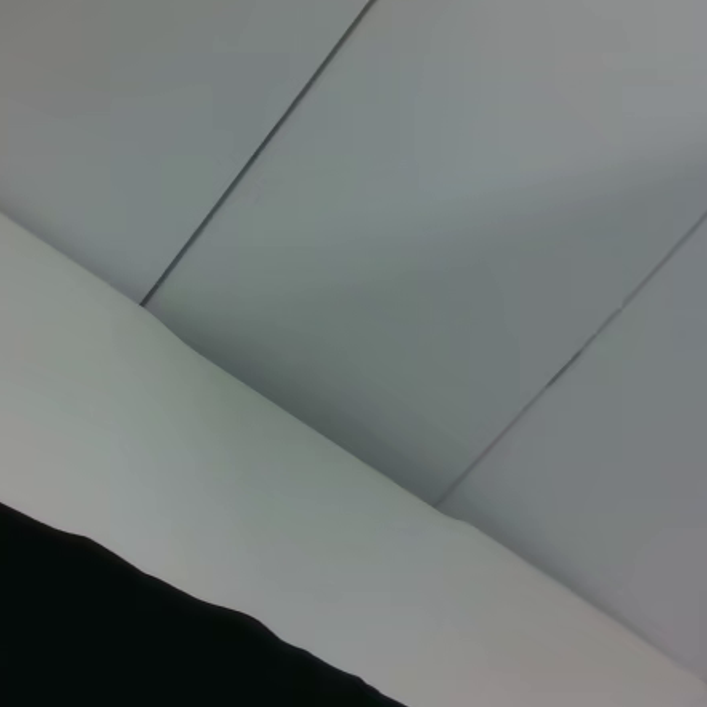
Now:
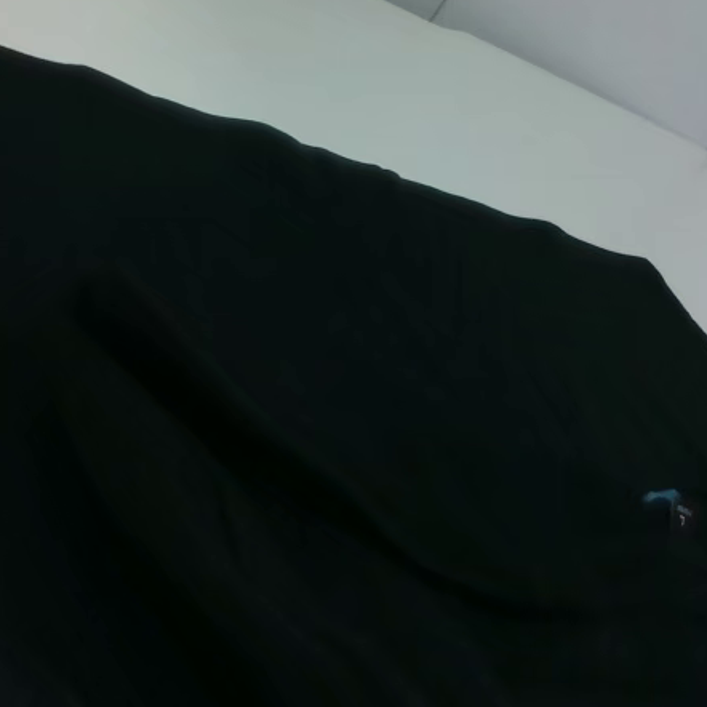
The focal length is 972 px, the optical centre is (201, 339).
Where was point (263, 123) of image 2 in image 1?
[249, 616]
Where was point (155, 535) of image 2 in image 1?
out of view
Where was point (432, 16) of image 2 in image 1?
[437, 502]
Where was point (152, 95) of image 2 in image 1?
[146, 573]
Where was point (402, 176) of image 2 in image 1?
[382, 693]
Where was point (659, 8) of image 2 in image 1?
[659, 537]
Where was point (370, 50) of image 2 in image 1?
[371, 535]
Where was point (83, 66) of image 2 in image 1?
[86, 537]
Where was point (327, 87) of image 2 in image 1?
[323, 573]
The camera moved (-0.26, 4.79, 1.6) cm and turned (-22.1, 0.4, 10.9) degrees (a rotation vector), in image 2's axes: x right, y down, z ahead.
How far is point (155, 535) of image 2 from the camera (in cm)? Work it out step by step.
In image 1: out of view, so can't triangulate
Estimated depth: about 26.3 cm
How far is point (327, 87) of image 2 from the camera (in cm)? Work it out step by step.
In image 1: (323, 573)
Lens distortion: small
Corrected for the turn = (323, 573) rotated by (22.1, -0.4, -10.9) degrees = (320, 168)
Disparity in y = 168 - 87 = 81 px
Pixels from centre = 168 - 339 = -171 px
Depth = (focal length * move down - pixels from centre * move ahead) / disparity = (972 * 4.79 - (-171) * 1.6) / 81 = (4655.88 - (-273.6)) / 81 = 4929.48 / 81 = 60.9 cm
